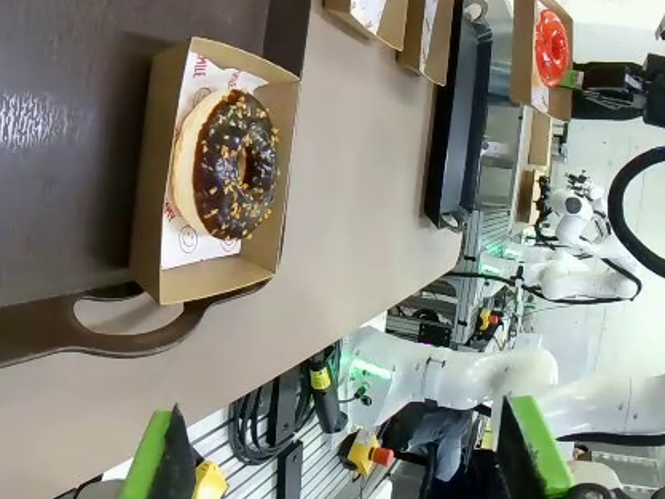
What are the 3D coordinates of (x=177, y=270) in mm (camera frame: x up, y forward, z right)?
(-13, 348, -95)

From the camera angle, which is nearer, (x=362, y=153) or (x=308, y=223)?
(x=308, y=223)

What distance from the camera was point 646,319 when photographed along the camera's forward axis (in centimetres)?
428.8

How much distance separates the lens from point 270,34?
40.0 cm

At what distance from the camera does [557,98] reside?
2.034ft

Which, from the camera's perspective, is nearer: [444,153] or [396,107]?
[396,107]

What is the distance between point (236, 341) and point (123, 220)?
0.166m

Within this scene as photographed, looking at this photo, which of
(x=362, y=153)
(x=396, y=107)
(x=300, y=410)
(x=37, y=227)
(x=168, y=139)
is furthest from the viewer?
(x=300, y=410)

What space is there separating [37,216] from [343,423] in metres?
0.830

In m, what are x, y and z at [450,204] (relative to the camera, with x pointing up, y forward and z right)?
(0.077, 0.992, 0.206)

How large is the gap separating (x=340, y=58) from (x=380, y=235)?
9.73 inches

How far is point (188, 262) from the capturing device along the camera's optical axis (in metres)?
0.361

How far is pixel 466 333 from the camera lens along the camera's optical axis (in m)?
2.634

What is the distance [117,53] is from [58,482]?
239mm

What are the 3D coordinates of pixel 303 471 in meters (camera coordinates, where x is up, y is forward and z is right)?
(-0.399, 0.990, -0.055)

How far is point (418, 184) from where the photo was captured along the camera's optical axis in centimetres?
82.9

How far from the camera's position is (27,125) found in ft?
0.781

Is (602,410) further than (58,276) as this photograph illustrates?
Yes

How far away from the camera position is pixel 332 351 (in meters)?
0.999

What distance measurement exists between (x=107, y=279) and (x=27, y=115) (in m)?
0.104

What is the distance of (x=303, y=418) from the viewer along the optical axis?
0.950m

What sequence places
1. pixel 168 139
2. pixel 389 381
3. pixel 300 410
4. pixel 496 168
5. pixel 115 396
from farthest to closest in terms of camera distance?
pixel 496 168 → pixel 389 381 → pixel 300 410 → pixel 115 396 → pixel 168 139

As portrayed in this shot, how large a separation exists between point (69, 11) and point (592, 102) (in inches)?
23.15
